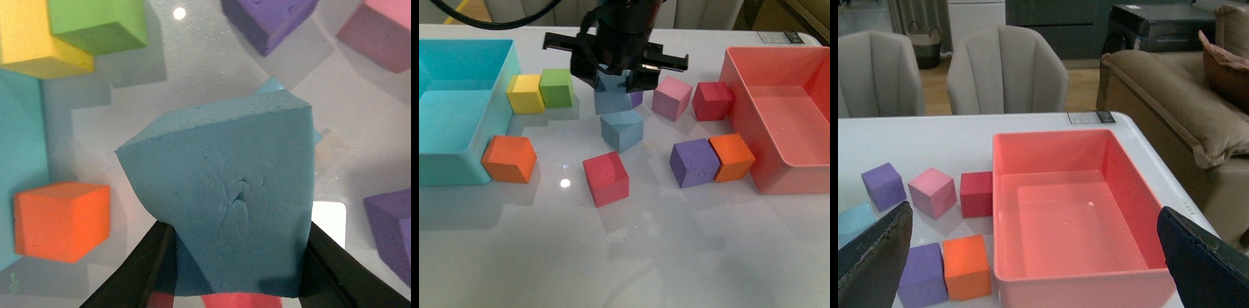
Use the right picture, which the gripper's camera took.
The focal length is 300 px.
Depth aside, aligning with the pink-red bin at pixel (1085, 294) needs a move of 8.5cm right and 27.4cm down.
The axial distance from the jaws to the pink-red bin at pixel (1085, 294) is 15.3cm.
